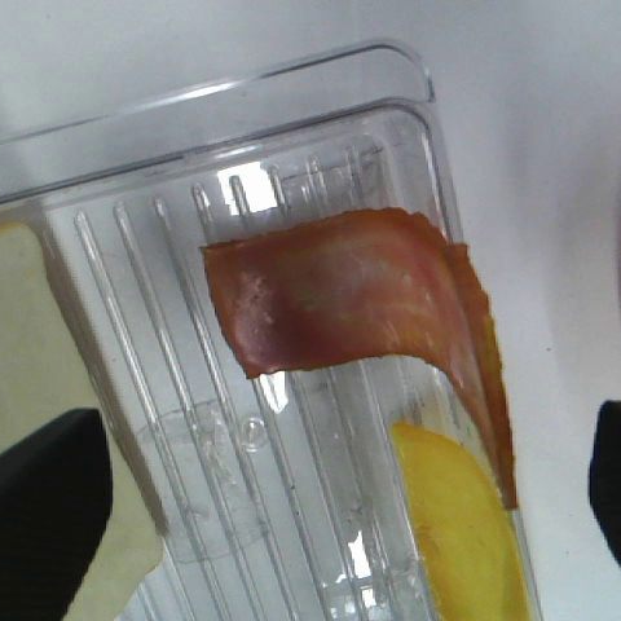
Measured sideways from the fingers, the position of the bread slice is 78mm to the left.
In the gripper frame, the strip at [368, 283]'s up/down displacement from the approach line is 11mm up.
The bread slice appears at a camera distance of 150mm.
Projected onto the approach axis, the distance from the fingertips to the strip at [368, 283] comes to 58mm.
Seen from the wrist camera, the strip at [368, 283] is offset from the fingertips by 6mm to the right.
